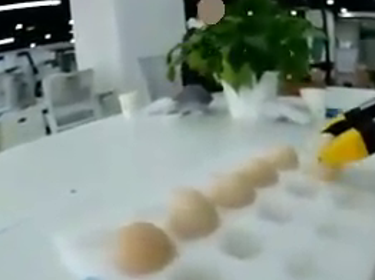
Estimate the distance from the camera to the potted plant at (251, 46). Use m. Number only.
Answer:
0.64
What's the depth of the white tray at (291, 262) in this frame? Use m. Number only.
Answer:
0.18
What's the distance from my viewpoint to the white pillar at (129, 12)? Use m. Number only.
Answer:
3.12
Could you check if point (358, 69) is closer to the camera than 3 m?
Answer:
no
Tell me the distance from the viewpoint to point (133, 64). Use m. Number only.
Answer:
3.21
